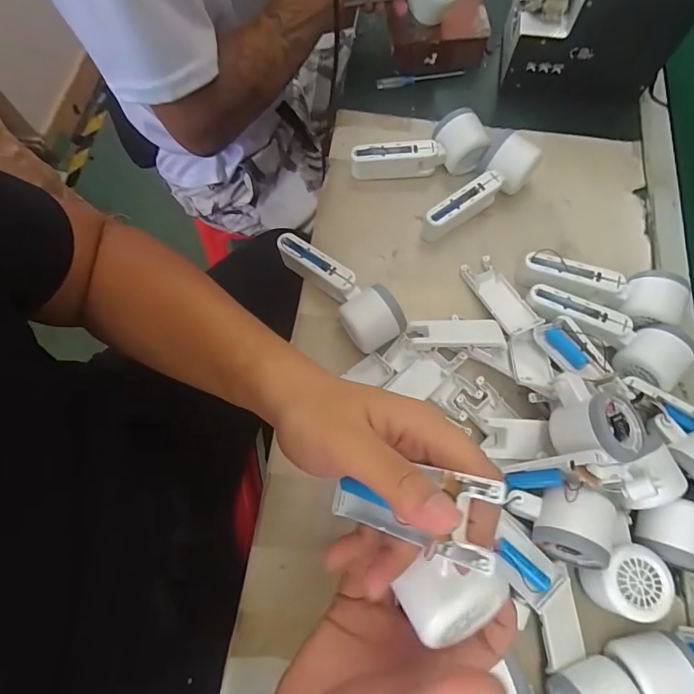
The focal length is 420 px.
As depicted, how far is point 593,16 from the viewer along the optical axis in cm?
48.6

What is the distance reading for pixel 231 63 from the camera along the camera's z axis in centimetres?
47.6

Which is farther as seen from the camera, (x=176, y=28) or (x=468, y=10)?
(x=468, y=10)

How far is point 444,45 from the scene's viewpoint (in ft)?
1.903

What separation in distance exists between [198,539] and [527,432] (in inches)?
13.13

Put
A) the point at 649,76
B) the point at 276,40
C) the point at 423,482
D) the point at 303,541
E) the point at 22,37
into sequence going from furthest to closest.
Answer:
the point at 22,37 > the point at 649,76 > the point at 276,40 > the point at 303,541 > the point at 423,482

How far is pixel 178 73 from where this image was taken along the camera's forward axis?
42.8cm

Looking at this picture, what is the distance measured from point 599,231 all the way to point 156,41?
0.527 metres

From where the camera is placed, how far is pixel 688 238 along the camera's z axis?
53.0 centimetres

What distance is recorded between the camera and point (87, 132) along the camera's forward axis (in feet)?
4.874

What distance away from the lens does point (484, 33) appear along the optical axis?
0.575m

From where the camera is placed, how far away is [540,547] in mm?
372

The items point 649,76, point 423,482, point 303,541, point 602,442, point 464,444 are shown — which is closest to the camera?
point 423,482

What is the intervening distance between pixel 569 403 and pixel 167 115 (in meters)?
0.507

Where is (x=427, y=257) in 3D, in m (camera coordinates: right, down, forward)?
(0.098, -0.107, 0.512)

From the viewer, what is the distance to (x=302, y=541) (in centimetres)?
40.7

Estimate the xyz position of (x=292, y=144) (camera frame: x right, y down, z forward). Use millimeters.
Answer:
(-98, -367, 770)

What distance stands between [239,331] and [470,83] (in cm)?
53.9

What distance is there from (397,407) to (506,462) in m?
0.226

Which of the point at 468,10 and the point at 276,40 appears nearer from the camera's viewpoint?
the point at 276,40

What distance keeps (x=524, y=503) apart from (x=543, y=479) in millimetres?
28

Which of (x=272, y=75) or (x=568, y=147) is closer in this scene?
(x=272, y=75)

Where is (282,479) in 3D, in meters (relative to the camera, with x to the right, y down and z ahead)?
(-0.065, 0.132, 0.425)
